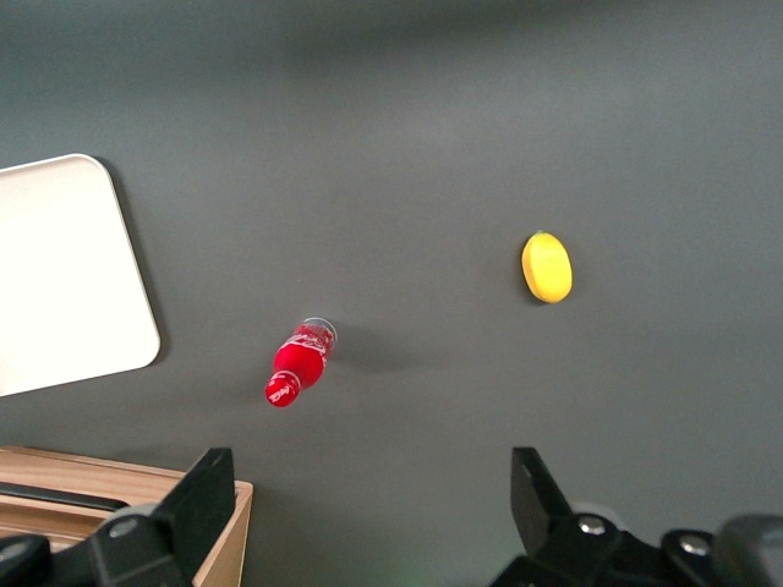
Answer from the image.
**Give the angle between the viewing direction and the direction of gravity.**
8°

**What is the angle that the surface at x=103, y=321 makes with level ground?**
0°

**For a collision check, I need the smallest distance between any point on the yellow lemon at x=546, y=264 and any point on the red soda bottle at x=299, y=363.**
23.6 cm

